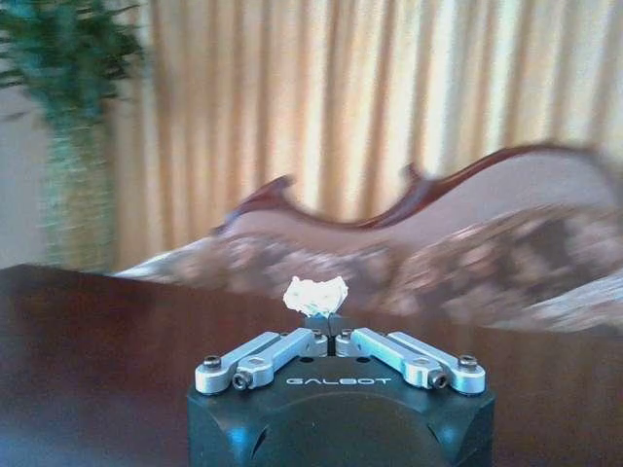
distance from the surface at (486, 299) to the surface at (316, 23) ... 1.7 meters
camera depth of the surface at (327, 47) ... 2.1 meters
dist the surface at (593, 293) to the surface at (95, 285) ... 1.2 meters
